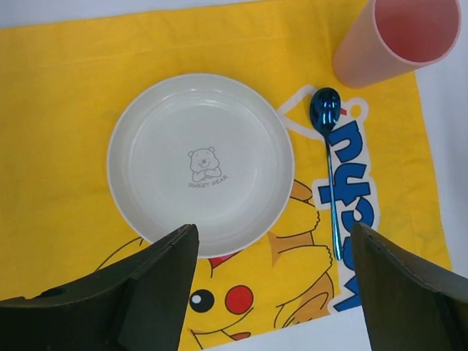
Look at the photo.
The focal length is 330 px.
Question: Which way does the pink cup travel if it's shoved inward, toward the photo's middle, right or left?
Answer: left

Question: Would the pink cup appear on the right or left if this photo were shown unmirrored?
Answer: right

